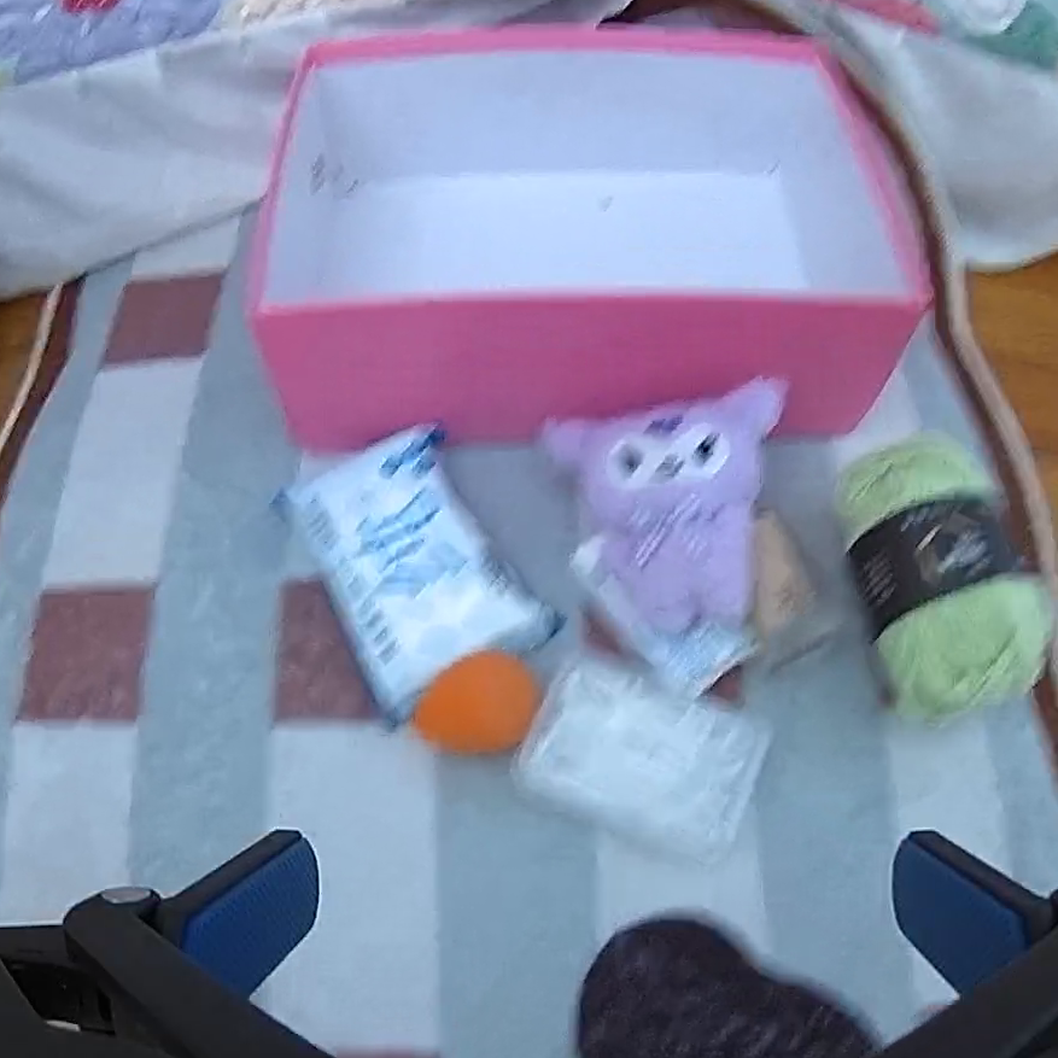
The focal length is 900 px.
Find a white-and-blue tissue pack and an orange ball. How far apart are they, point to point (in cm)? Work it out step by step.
White-and-blue tissue pack: pixel (413, 568), depth ≈ 37.8 cm
Orange ball: pixel (472, 697), depth ≈ 35.0 cm
Offset across the image ≈ 6.0 cm
Depth offset = 37.8 - 35.0 = 2.8 cm
Distance = sqrt(offset across the image^2 + depth offset^2) = sqrt(6.0^2 + 2.8^2) = 6.6 cm
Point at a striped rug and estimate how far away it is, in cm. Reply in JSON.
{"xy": [130, 561], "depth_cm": 39.0}
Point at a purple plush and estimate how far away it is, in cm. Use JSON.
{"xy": [679, 514], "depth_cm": 35.9}
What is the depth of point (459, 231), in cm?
48.0
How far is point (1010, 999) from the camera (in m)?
0.071
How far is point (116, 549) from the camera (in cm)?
39.1
